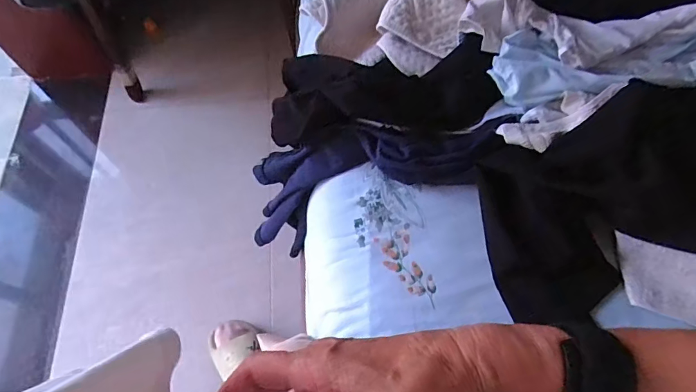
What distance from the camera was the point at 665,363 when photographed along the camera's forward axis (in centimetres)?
22.9

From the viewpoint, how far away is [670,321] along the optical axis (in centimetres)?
47.2

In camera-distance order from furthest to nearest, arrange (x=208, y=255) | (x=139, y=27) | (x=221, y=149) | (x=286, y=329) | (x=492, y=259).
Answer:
(x=139, y=27) → (x=221, y=149) → (x=208, y=255) → (x=286, y=329) → (x=492, y=259)

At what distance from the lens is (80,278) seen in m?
1.019

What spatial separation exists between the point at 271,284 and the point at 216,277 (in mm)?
144

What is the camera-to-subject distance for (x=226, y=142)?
1198 millimetres

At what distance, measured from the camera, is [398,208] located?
56.1cm

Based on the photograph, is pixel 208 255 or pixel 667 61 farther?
pixel 208 255

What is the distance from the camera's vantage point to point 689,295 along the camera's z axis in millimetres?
480

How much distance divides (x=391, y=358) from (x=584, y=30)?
0.509 meters

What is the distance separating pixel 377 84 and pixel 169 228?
2.415 feet

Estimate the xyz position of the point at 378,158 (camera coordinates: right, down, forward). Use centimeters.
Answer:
(4.0, -4.8, 55.1)

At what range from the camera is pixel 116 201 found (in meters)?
1.109

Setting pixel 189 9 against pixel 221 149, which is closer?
pixel 221 149

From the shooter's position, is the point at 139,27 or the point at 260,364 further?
the point at 139,27

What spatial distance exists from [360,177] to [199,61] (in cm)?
93.0

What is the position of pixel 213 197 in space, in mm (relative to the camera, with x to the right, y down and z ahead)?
(-349, 4, 1113)

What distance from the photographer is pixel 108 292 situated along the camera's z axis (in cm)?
100.9

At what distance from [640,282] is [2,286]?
1.267 meters

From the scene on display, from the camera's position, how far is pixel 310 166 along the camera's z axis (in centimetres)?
61.5

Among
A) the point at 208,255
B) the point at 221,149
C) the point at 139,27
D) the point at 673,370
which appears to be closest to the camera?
the point at 673,370

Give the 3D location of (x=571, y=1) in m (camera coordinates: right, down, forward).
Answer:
(0.352, -0.307, 0.677)

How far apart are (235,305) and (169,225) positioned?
0.277m
